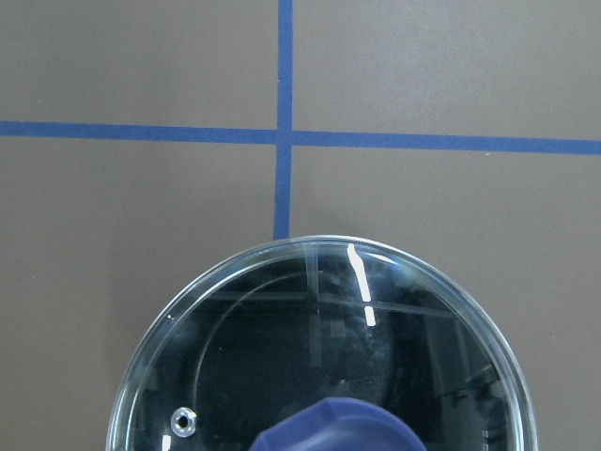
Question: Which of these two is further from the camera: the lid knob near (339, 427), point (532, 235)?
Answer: point (532, 235)

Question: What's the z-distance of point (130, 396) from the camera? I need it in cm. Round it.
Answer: about 22 centimeters

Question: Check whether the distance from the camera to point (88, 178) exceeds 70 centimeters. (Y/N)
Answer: N

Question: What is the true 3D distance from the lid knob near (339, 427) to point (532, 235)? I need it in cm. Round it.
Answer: about 19 centimeters

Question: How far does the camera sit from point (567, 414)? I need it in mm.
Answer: about 269 millimeters

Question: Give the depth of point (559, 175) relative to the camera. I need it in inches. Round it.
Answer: about 11 inches

